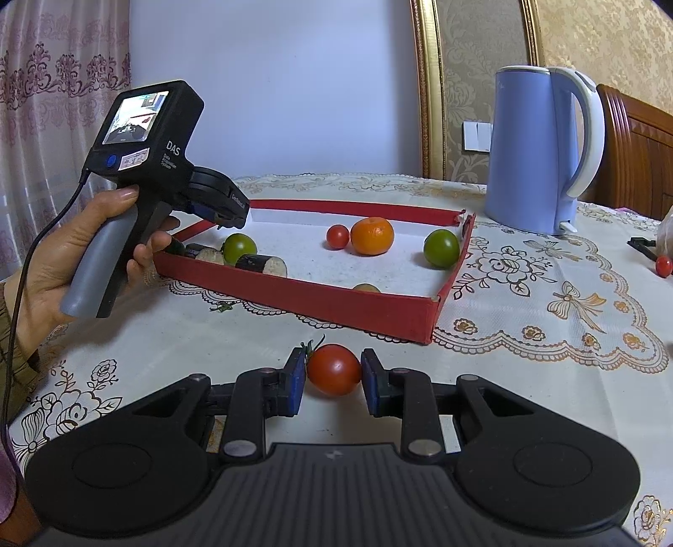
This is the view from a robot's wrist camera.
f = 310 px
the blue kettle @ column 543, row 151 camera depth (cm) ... 31.4
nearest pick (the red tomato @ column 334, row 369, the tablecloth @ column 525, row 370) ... red tomato
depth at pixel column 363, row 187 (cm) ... 60.7
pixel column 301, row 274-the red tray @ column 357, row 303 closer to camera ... red tray @ column 357, row 303
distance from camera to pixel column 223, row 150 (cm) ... 111.3
